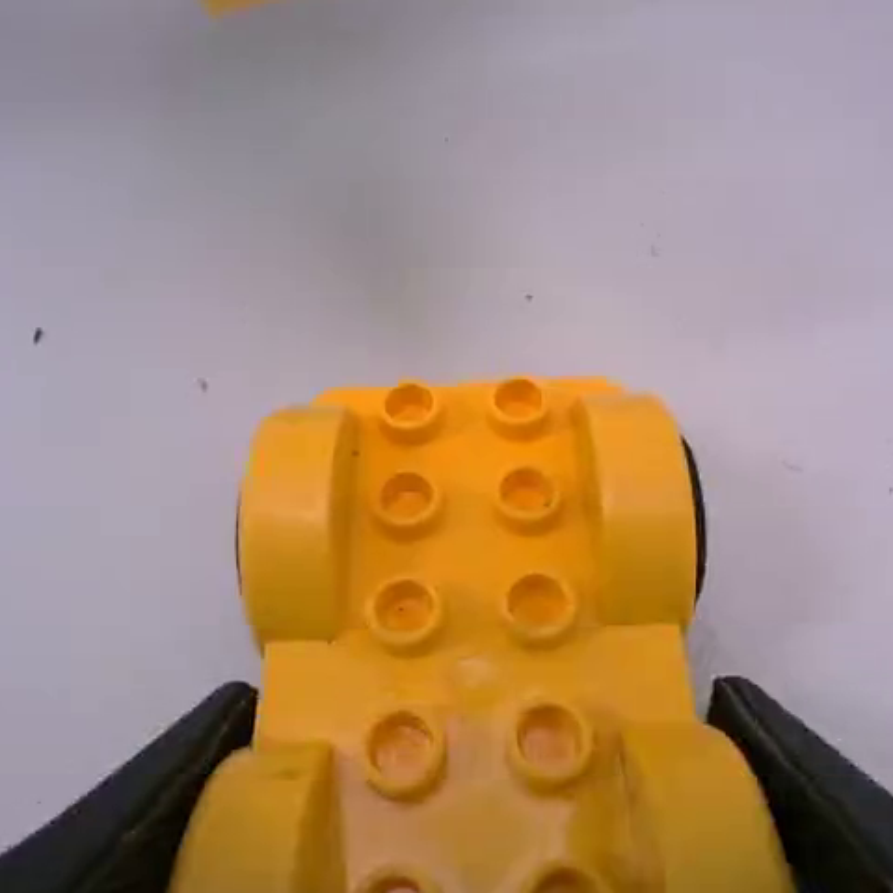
(1) how far forward along the gripper's pointing direction is the yellow block at pixel (469, 557) relative to the finger tips
Answer in inches.
Solution: 0.3
(2) alignment move for the yellow block at pixel (469, 557) (inches)? Use signs: + is right and up.
Solution: [-0.1, 0.8]
